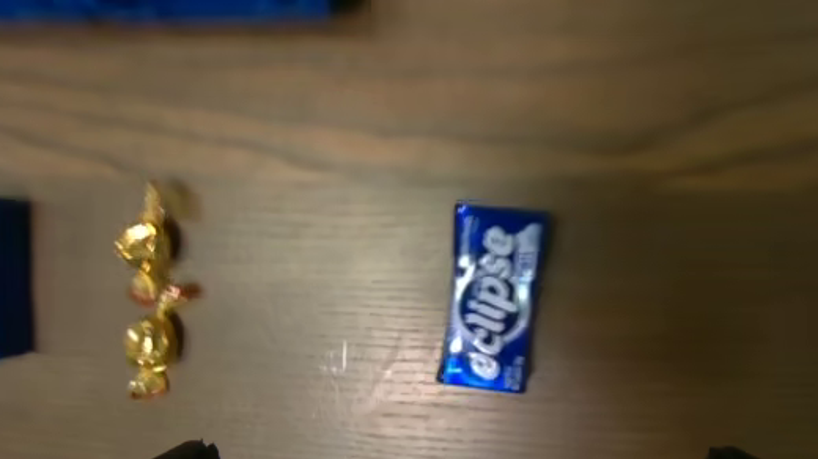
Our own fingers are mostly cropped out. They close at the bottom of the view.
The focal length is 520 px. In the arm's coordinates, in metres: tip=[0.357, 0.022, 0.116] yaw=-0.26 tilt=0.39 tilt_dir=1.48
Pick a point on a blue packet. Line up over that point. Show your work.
Blue packet: at (496, 296)
Spot straight below the gripper: (489, 333)
Offset right in the image ≈ 0.002 m
Offset up in the image ≈ 0.015 m
Image right, in the arm's axes = (cos(yaw), sin(yaw)) = (cos(-0.26), sin(-0.26)) = (0.966, -0.257)
Image up, in the arm's axes = (-sin(yaw), cos(yaw)) = (0.257, 0.966)
Move = offset right · image right + offset up · image up = 0.002 · (0.966, -0.257) + 0.015 · (0.257, 0.966) = (0.006, 0.014) m
Goal = tip + move = (0.357, 0.022) + (0.006, 0.014) = (0.363, 0.036) m
Distance to move = √(0.006² + 0.014²) = 0.015 m
Lined up to begin with (within 0.02 m)? 0.015 < 0.02, so yes
